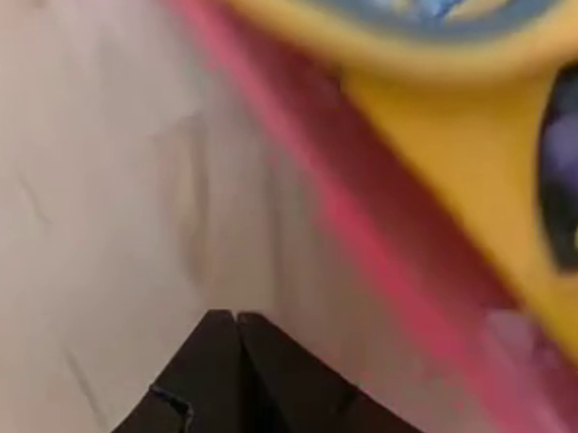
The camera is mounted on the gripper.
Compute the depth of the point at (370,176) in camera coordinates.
Roughly 114 mm.
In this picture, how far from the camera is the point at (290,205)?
Roughly 117 mm.
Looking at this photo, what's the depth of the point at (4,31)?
Roughly 120 mm.
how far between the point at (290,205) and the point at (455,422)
Roughly 47 mm.
